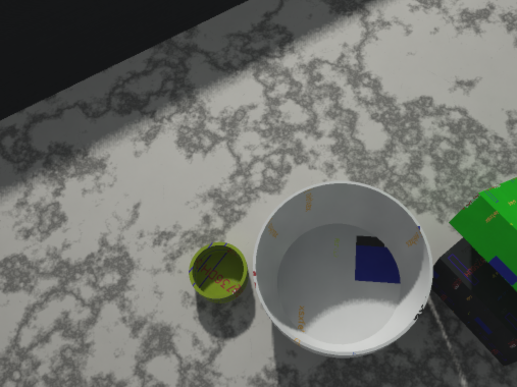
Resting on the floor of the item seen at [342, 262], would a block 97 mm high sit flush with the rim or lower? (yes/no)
No
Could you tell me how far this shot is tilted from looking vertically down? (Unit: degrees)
24 deg
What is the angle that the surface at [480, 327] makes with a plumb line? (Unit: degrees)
0 deg
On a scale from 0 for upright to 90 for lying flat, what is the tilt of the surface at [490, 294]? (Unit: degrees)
90 deg
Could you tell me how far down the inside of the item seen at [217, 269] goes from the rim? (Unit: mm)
20 mm
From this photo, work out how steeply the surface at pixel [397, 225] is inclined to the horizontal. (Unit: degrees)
78 deg
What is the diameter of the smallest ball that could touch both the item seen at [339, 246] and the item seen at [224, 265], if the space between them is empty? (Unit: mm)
15 mm
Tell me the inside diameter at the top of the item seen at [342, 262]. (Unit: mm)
151 mm
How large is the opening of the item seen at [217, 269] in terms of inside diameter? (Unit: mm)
49 mm
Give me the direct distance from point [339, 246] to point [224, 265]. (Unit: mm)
115 mm
